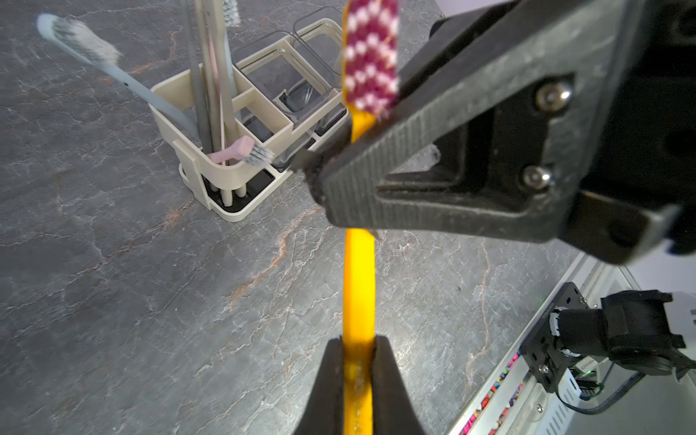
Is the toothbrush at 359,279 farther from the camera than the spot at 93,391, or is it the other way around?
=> The spot at 93,391, I'd say.
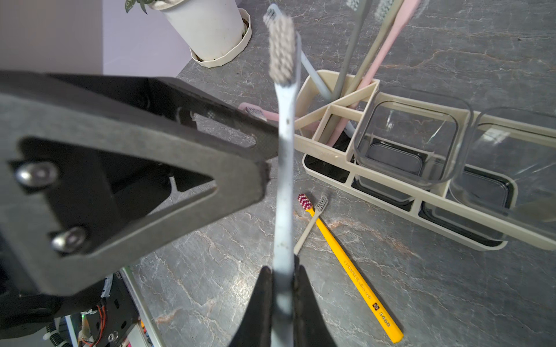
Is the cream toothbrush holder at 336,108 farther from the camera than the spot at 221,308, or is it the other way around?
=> The spot at 221,308, I'd say.
